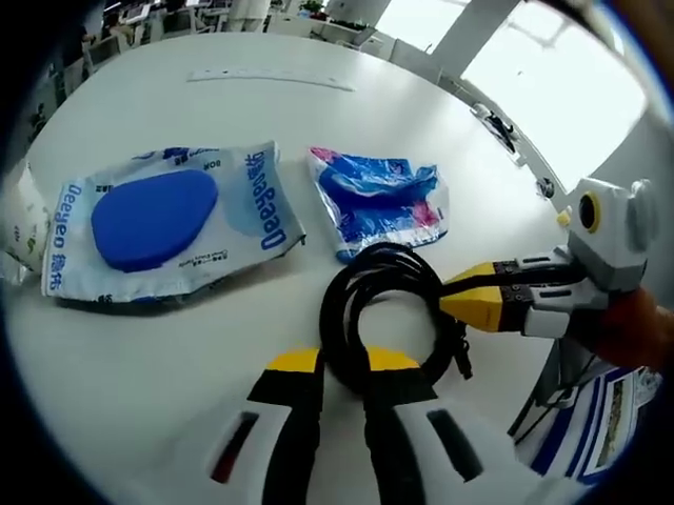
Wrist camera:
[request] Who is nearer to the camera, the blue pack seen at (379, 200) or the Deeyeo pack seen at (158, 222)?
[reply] Deeyeo pack
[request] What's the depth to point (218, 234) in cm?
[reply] 12.3
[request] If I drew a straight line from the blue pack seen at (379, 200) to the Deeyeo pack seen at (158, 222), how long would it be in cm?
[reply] 16.8
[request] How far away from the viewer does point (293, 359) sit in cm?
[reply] 8.9
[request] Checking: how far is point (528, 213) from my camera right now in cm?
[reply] 45.0
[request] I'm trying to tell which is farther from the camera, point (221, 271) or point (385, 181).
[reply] point (385, 181)
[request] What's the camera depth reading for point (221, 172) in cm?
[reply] 14.2
